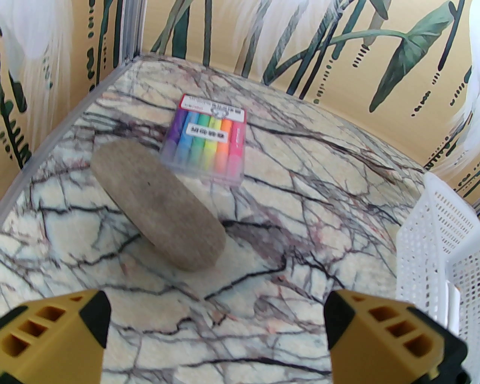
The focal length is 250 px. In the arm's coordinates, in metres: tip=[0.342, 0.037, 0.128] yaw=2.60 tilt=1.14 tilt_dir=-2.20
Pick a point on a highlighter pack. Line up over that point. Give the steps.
Highlighter pack: at (206, 139)
Where the gripper would land: (179, 324)
Error right in the picture ~ 0.019 m
Error up in the picture ~ 0.198 m
Picture right, in the arm's axes = (cos(yaw), sin(yaw)) = (cos(2.60), sin(2.60)) = (-0.857, 0.516)
Picture up, in the arm's axes = (-sin(yaw), cos(yaw)) = (-0.516, -0.857)
Move = error right * picture right + error up * picture up = 0.019 * (-0.857, 0.516) + 0.198 * (-0.516, -0.857) = (-0.118, -0.160) m
New position = tip + move = (0.342, 0.037) + (-0.118, -0.160) = (0.224, -0.123) m
Distance to move = sqrt((-0.118)**2 + (-0.160)**2) = 0.199 m
Lined up to begin with (within 0.02 m)? 0.199 >= 0.02, so no
